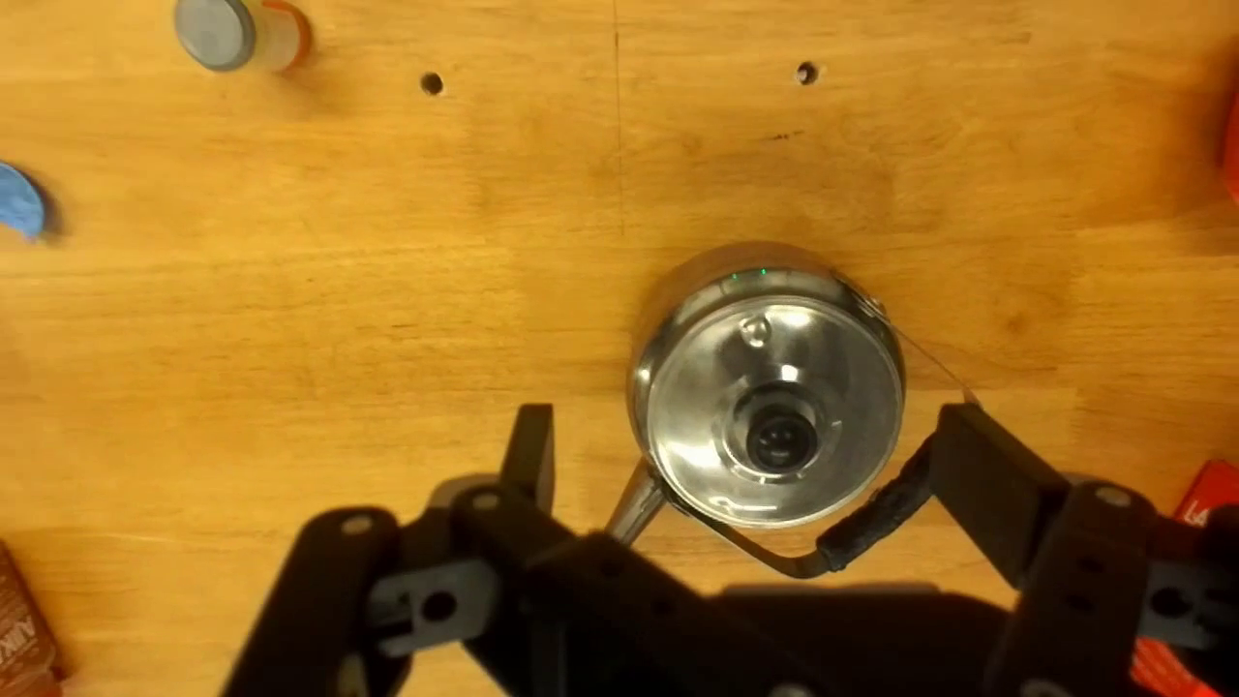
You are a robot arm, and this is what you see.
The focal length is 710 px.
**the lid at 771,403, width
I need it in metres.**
Approx. 0.09 m.

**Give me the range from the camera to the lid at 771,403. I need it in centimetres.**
Approx. 25 cm.

